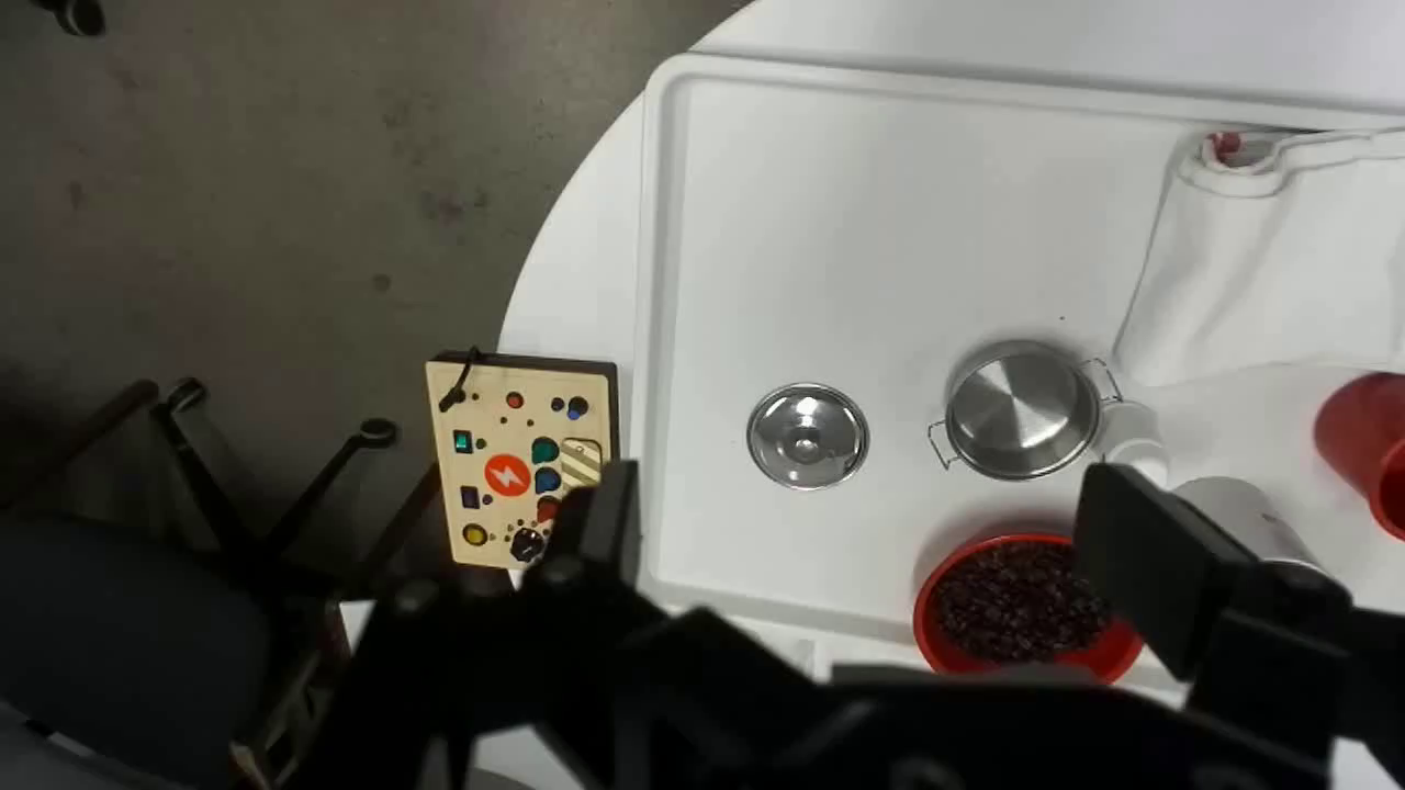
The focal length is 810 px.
**Question:** Ignore everything else; how wide is the round silver metal lid located at (807, 429)?
1) 37.3 cm 2) 18.6 cm 3) 4.6 cm 4) 9.3 cm
**Answer:** 4) 9.3 cm

**Question:** Tell me the distance from the viewpoint to the round silver metal lid located at (807, 429).
1) 114.5 cm 2) 62.7 cm
**Answer:** 2) 62.7 cm

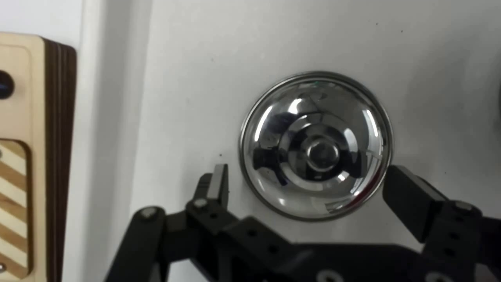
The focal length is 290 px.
**Question:** Tell me the distance from the viewpoint to the round silver metal lid.
1) 30.1 cm 2) 9.8 cm 3) 17.2 cm
**Answer:** 3) 17.2 cm

